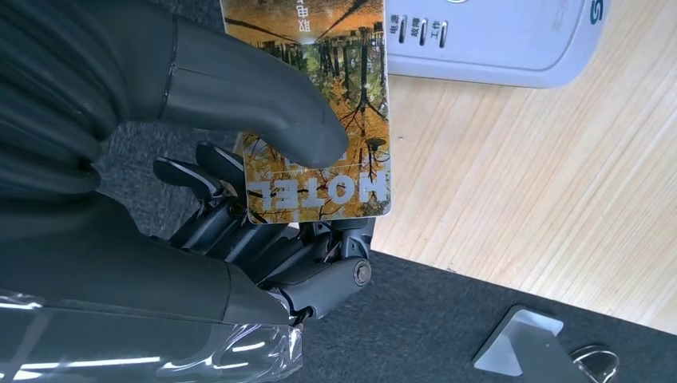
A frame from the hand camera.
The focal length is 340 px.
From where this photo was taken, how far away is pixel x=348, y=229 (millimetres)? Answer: About 134 mm.
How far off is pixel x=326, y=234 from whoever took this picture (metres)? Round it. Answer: About 0.14 m.
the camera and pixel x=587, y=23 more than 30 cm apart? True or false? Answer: False.
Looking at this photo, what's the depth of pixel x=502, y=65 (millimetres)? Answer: About 142 mm.
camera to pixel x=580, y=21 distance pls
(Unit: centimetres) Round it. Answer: About 13 cm.
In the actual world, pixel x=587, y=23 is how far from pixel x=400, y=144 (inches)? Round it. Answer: About 4 in.
